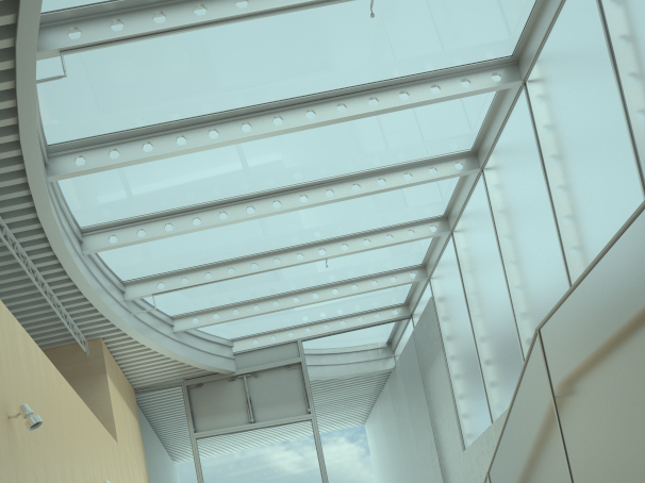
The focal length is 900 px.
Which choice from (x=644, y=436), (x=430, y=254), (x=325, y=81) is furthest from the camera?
(x=430, y=254)

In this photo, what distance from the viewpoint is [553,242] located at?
8775 mm

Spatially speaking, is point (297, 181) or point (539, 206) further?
point (297, 181)

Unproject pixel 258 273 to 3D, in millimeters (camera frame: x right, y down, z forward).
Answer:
(-828, 427, 12050)

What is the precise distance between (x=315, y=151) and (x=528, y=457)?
5429mm

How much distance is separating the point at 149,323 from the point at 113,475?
8.65ft

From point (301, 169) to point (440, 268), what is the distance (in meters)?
3.71

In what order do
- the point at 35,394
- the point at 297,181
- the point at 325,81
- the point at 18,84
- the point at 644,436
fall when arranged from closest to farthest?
1. the point at 644,436
2. the point at 18,84
3. the point at 35,394
4. the point at 325,81
5. the point at 297,181

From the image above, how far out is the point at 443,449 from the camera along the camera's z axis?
14114 mm

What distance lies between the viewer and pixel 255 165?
988cm

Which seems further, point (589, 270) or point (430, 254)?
point (430, 254)

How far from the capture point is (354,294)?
13.8 metres

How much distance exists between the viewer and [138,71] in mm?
7949

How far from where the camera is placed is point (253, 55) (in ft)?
26.8

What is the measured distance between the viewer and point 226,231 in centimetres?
1115

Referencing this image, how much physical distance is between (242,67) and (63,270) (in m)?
3.05

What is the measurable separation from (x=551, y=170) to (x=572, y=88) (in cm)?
83

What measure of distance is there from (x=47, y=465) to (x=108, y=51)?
319 centimetres

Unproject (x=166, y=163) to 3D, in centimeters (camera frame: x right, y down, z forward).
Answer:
(-150, -70, 937)

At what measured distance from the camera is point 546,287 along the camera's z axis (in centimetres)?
906

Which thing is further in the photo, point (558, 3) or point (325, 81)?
point (325, 81)

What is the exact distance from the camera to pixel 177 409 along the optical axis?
1464 cm

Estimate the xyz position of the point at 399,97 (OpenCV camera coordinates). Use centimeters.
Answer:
(72, -126, 910)
